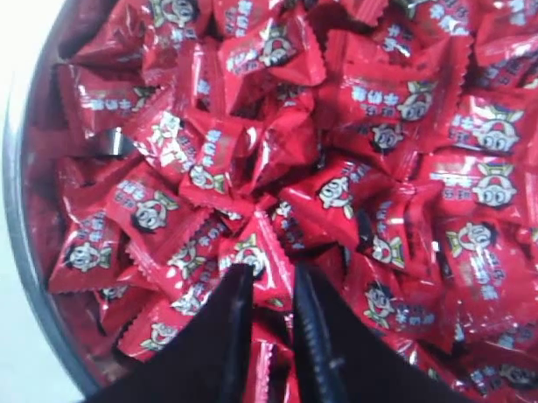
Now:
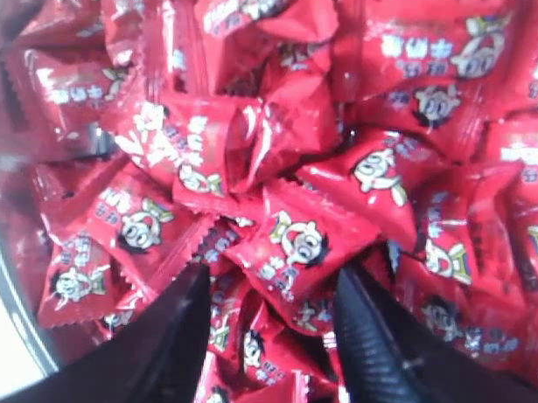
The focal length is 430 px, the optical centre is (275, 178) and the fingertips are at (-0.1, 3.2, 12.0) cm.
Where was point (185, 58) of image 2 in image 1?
[208, 87]
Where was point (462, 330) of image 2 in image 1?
[394, 307]
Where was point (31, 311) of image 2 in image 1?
[42, 278]
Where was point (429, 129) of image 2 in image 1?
[381, 155]
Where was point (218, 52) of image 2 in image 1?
[237, 86]
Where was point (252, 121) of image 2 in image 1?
[253, 138]
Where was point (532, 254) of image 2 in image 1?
[447, 250]
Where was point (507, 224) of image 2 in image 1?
[431, 227]
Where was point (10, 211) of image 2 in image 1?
[32, 196]
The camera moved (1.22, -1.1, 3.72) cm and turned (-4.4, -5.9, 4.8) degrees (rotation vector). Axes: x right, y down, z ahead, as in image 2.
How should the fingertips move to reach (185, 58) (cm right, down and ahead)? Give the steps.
Match in image 1: (208, 87)
Lens distortion: small
With the camera's turn undone = (208, 87) rotated by (4.4, 5.9, -4.8) degrees = (243, 57)
Parallax in x = 243 - 185 = 58 px
Pixels from centre = 243 - 275 = -32 px
Depth = (focal length · move right - pixels from centre · move ahead) / parallax = (430 · 1.22 - (-32) · 3.72) / 58 = (524.6 - (-119.04)) / 58 = 643.64 / 58 = 11.1 cm
Right of the camera = (x - centre x) · depth / focal length = (185 - 275) · 11.1 / 430 = -2.3 cm
Down from the camera = (y - centre y) · depth / focal length = (58 - 178) · 11.1 / 430 = -3.1 cm
From the fingertips = (right, down, depth) - fingertips = (-2.3, -3.1, 11.1) - (-0.1, 3.2, 12.0) = (-2.2, -6.3, -0.9) cm
Between the fingers? no
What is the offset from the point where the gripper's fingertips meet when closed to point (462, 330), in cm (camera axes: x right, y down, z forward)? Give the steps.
Match in image 1: (394, 307)
Lens distortion: small
With the camera's turn undone = (394, 307) rotated by (4.4, 5.9, -4.8) degrees = (450, 263)
Parallax in y = 263 - 330 = -67 px
Pixels from centre = 263 - 178 = 85 px
Depth = (focal length · move down - pixels from centre · move ahead) / parallax = (430 · (-1.1) - 85 · 3.72) / (-67) = (-473 - 316.2) / (-67) = -789.2 / (-67) = 11.8 cm
Right of the camera = (x - centre x) · depth / focal length = (462 - 275) · 11.8 / 430 = 5.1 cm
Down from the camera = (y - centre y) · depth / focal length = (330 - 178) · 11.8 / 430 = 4.2 cm
From the fingertips = (right, down, depth) - fingertips = (5.1, 4.2, 11.8) - (-0.1, 3.2, 12.0) = (5.2, 1.0, -0.2) cm
Between the fingers? no
